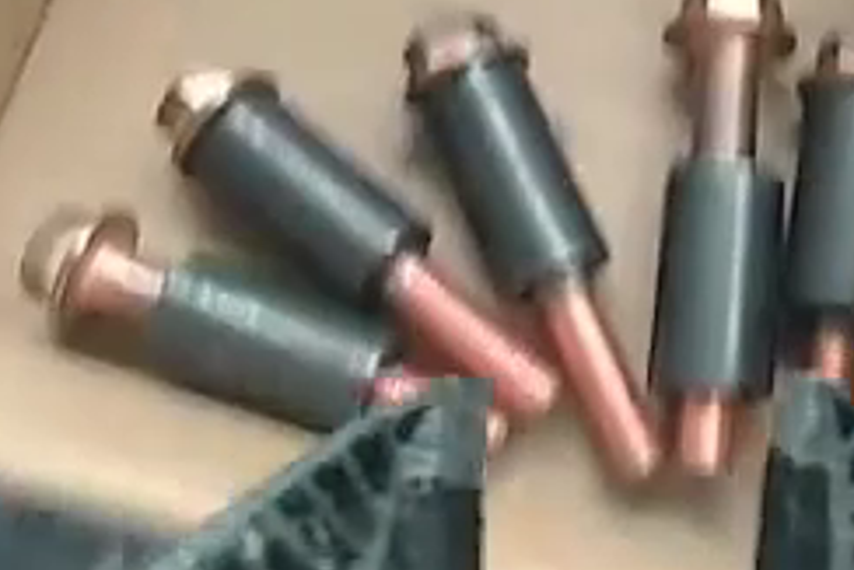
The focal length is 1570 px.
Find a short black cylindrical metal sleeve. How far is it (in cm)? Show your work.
Location: (715, 337)
Edges: (711, 388), (723, 158)
Span in the image = √((723 - 711)² + (388 - 158)²) = 230 px
Physical span ≈ 3.3 cm
Depth = focal length · physical span / span in the image = 1570 · 3.3 / 230 = 22.5 cm
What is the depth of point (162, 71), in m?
0.26
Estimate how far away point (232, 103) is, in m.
0.23
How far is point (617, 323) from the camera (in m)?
0.24
